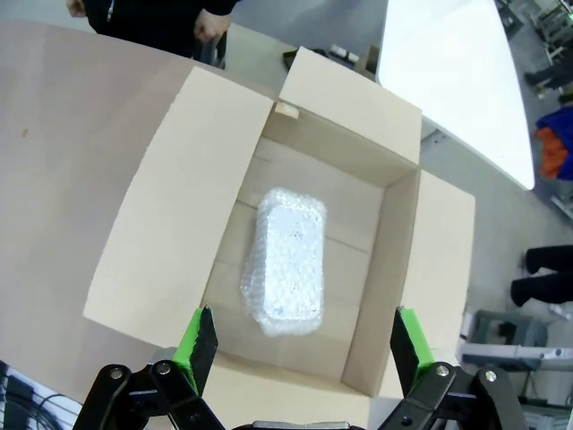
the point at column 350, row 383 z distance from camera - 0.445 m
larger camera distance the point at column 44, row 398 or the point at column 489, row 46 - The point at column 489, row 46
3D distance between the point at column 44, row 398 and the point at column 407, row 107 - 0.872 m
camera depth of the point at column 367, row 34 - 1.900 m
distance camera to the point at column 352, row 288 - 0.512 m
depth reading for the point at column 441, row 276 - 0.445 m
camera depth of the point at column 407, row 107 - 0.503 m
